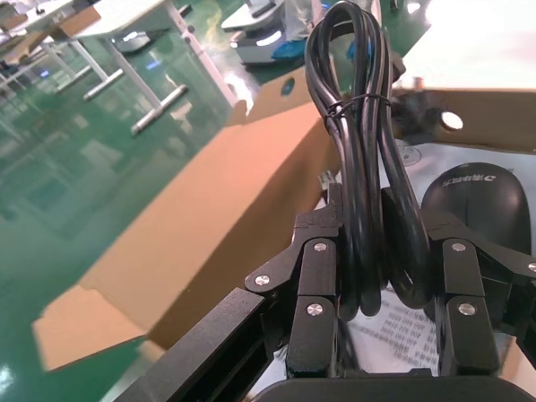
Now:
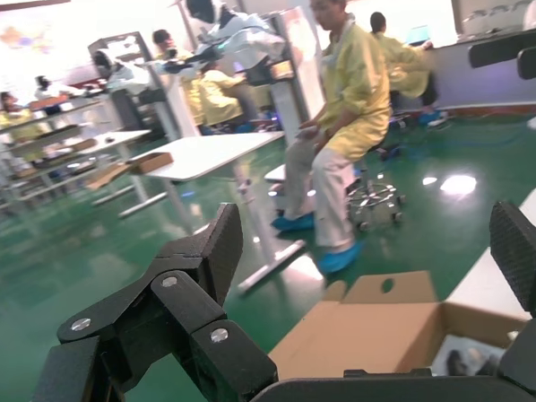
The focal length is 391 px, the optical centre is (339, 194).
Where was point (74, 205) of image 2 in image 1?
[40, 97]
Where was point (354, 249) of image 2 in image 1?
hidden
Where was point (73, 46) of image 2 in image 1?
out of view
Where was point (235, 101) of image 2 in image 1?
out of view
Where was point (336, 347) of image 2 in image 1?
[220, 174]
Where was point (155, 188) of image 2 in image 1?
[111, 63]
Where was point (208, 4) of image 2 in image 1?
out of view
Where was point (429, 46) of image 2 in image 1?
out of view
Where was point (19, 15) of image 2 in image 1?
out of view
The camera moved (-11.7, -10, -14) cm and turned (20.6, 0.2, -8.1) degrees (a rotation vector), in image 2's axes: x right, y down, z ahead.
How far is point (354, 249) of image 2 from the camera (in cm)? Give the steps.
Same point in image 1: hidden, so can't triangulate
Estimated depth ≈ 221.6 cm
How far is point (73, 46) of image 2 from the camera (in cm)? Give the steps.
Same point in image 1: out of view, so can't triangulate
Estimated depth ≈ 493.7 cm
